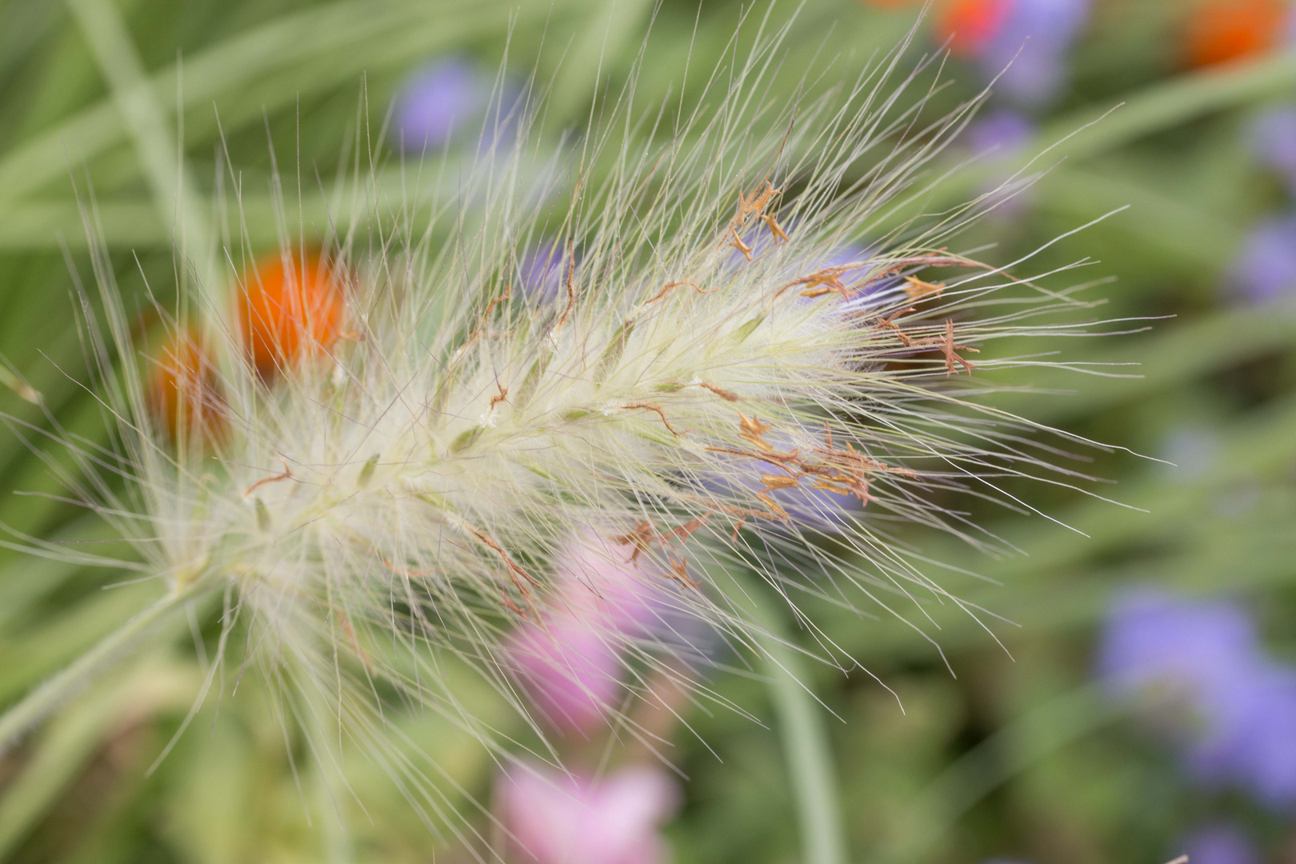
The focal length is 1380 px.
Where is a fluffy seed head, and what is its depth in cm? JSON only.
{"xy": [581, 402], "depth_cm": 13.7}
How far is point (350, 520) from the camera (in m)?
0.144
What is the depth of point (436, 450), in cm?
14.1
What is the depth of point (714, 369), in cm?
13.5
